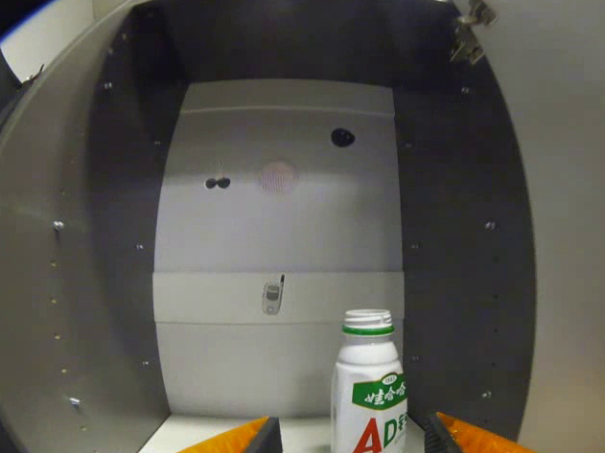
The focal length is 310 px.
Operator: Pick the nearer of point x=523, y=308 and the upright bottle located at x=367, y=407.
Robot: Point x=523, y=308
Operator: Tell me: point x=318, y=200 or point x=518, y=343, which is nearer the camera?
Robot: Point x=518, y=343
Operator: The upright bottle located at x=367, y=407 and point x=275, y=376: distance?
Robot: Roughly 22.9 cm
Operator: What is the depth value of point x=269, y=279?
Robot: Roughly 39.5 cm
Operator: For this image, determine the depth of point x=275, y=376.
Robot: Roughly 37.3 cm
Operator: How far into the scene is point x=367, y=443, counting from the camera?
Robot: Roughly 17.1 cm
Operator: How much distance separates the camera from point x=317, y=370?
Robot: Roughly 37.2 cm
